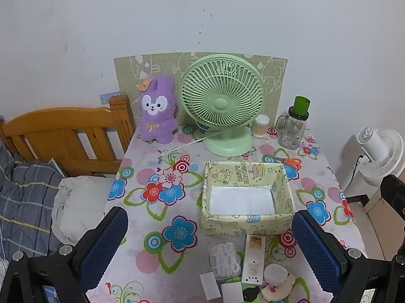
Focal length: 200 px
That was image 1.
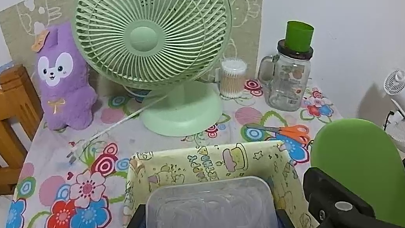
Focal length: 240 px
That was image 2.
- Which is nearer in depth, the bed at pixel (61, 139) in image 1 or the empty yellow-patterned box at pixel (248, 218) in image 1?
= empty yellow-patterned box
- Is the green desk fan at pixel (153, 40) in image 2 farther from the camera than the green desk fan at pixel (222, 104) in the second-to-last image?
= Nope
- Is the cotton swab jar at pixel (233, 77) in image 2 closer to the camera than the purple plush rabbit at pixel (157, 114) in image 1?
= Yep
